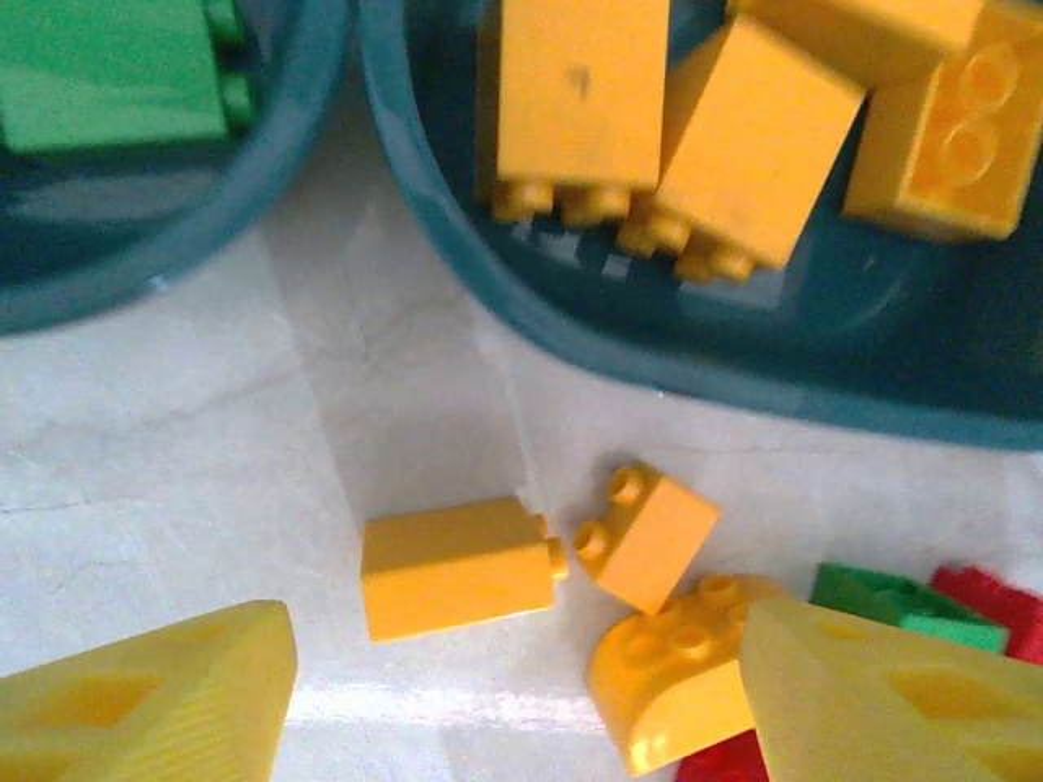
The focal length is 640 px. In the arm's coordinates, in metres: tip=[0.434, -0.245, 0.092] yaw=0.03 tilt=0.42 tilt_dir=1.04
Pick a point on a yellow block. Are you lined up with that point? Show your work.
Yellow block: pixel (455, 562)
Where the gripper would land: (470, 543)
Gap right in the image ≈ -0.004 m
Gap up in the image ≈ -0.003 m
Image right, in the arm's axes = (cos(yaw), sin(yaw)) = (cos(0.03), sin(0.03)) = (1.000, 0.030)
Image up, in the arm's axes = (-sin(yaw), cos(yaw)) = (-0.030, 1.000)
Move = gap right * image right + gap up * image up = -0.004 * (1.000, 0.030) + (-0.003) * (-0.030, 1.000) = (-0.004, -0.003) m
Goal = tip + move = (0.434, -0.245) + (-0.004, -0.003) = (0.430, -0.248) m
Distance to move = sqrt((-0.004)^2 + (-0.003)^2) = 0.005 m
Lined up (within 0.02 m)? 0.005 < 0.02, so yes
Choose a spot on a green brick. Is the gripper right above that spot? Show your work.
Green brick: pixel (106, 74)
Where the gripper would land: (470, 543)
Gap right in the image ≈ -0.065 m
Gap up in the image ≈ 0.091 m
Image right, in the arm's axes = (cos(yaw), sin(yaw)) = (cos(0.03), sin(0.03)) = (1.000, 0.030)
Image up, in the arm's axes = (-sin(yaw), cos(yaw)) = (-0.030, 1.000)
Move = gap right * image right + gap up * image up = -0.065 * (1.000, 0.030) + 0.091 * (-0.030, 1.000) = (-0.068, 0.089) m
Goal = tip + move = (0.434, -0.245) + (-0.068, 0.089) = (0.366, -0.156) m
Distance to move = sqrt((-0.068)^2 + 0.089^2) = 0.112 m
Lined up (within 0.02 m)? 0.112 >= 0.02, so no
